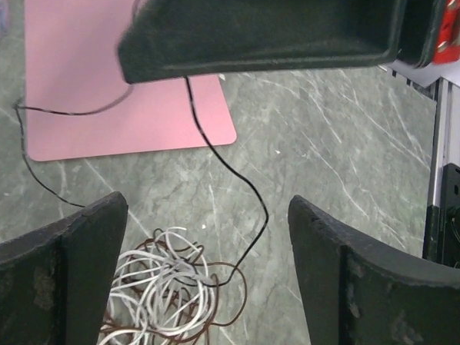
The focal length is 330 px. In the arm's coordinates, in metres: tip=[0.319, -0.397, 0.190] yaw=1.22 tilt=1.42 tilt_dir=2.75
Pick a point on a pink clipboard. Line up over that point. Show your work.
Pink clipboard: pixel (78, 6)
Going straight down, the gripper lands at: (159, 277)
Offset right in the image ≈ -0.136 m
Offset up in the image ≈ 0.316 m
Image right, in the arm's axes = (cos(yaw), sin(yaw)) = (cos(1.22), sin(1.22)) = (0.344, 0.939)
Image up, in the arm's axes = (-sin(yaw), cos(yaw)) = (-0.939, 0.344)
Move = offset right × image right + offset up × image up = -0.136 × (0.344, 0.939) + 0.316 × (-0.939, 0.344) = (-0.344, -0.019) m
New position = tip + move = (0.319, -0.397) + (-0.344, -0.019) = (-0.025, -0.416) m
Length of the move = √((-0.344)² + (-0.019)²) = 0.345 m
Lined up to begin with (within 0.02 m)? 0.345 ≥ 0.02, so no
